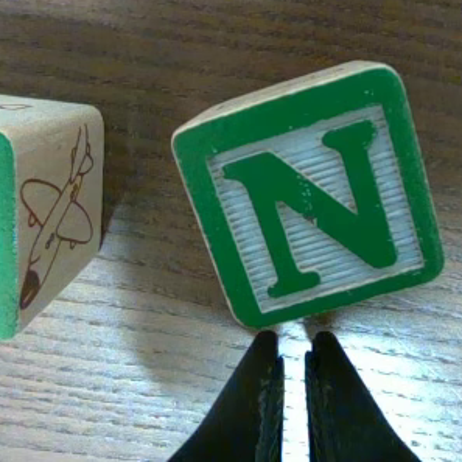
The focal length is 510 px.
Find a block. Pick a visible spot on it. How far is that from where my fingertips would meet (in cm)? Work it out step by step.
Where the fingertips would meet: pixel (284, 362), depth ≈ 9.5 cm
Block: pixel (297, 157), depth ≈ 6.4 cm
Ahead = object depth - fingertip depth = 6.4 - 9.5 = -3.1 cm
Right of the fingertips ≈ 0.2 cm
Down from the fingertips ≈ -3.7 cm
Total distance = √(ahead² + right² + down²) = √((-3.1)² + 0.2² + (-3.7)²) = 4.8 cm
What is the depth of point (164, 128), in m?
0.09
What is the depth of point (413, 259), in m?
0.07
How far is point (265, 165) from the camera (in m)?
0.06
